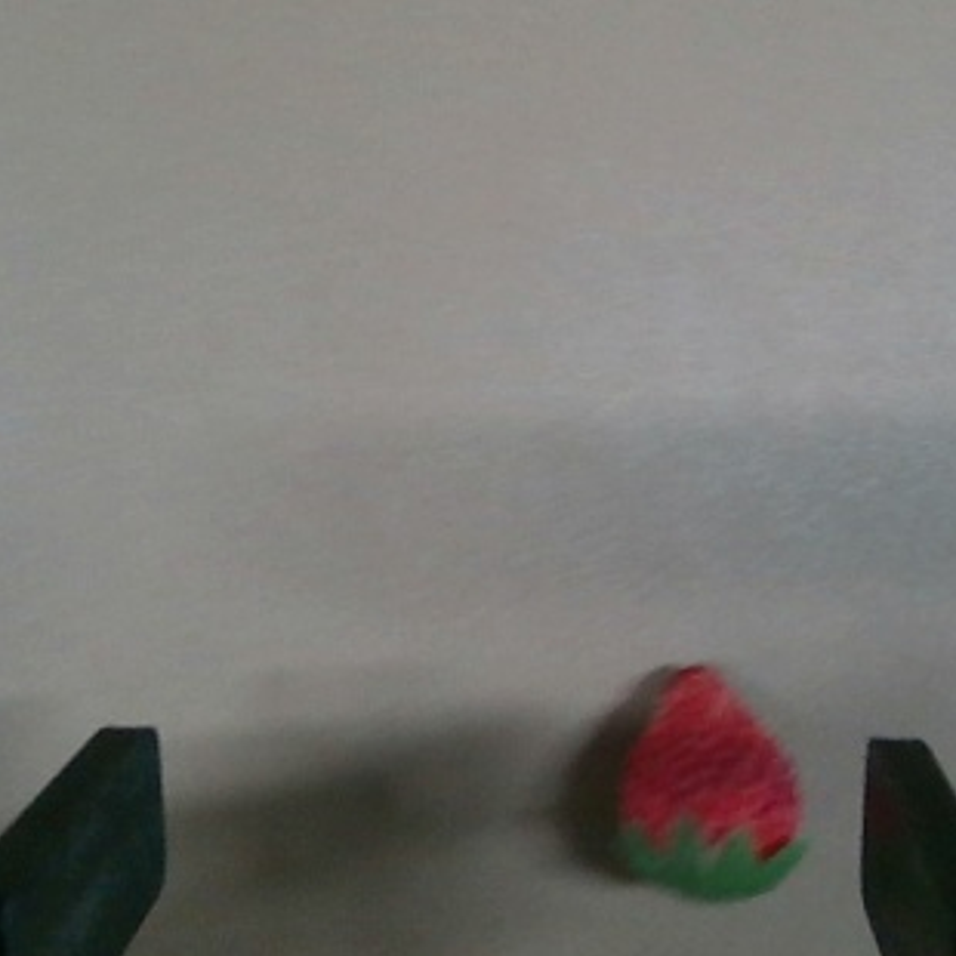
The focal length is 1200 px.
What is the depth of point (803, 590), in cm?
22.3
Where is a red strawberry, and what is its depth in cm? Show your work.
Position in the image: (707, 781)
Edge pixels: (710, 670), (710, 898)
Span in the image = 898 - 670 = 228 px
Actual span ≈ 3.7 cm
Distance = focal length · actual span / span in the image = 1200 · 3.7 / 228 = 19.5 cm
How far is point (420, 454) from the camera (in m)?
0.20
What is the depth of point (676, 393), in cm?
21.9
